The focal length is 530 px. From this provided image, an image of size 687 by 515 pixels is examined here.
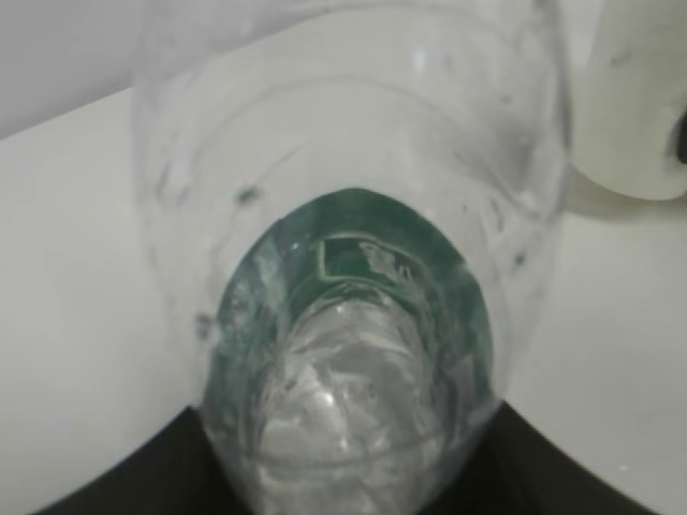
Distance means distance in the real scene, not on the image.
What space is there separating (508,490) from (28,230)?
25.7 cm

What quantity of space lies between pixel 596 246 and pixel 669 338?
0.049m

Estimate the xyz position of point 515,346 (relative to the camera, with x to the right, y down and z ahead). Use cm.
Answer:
(6.0, 3.7, 18.4)

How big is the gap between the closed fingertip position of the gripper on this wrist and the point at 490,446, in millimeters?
44

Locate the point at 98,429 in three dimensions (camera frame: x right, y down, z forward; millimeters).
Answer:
(-80, 62, 173)

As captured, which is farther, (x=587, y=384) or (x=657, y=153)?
(x=657, y=153)

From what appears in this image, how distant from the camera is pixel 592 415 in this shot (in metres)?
0.167

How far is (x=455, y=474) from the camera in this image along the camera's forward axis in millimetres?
87

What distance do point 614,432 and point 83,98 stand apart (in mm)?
363

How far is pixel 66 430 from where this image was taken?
174 mm

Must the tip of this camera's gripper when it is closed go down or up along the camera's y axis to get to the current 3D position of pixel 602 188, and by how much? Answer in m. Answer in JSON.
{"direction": "up", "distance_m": 0.056}

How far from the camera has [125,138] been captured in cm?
31.7

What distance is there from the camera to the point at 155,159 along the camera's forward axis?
283mm

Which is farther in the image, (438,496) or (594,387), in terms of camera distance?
(594,387)

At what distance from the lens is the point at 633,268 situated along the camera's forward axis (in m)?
0.214

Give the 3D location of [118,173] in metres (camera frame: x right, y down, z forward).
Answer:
(-0.122, -0.036, 0.289)

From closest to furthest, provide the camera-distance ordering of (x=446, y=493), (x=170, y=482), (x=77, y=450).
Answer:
(x=170, y=482)
(x=446, y=493)
(x=77, y=450)

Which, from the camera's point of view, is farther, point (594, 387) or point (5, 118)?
point (5, 118)

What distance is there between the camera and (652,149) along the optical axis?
8.72 inches

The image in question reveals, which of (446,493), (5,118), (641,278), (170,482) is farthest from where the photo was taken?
(5,118)

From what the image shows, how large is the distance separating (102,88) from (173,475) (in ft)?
1.175

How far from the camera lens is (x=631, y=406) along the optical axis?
6.65 inches

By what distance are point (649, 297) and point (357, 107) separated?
176 mm

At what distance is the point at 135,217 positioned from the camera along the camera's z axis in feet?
0.848

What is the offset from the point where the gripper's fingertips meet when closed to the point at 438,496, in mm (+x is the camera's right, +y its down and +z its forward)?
(15, 15, -23)

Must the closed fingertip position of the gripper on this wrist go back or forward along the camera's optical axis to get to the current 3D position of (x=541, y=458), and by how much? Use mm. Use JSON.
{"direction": "back", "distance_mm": 42}

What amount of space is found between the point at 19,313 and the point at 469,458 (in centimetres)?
20.1
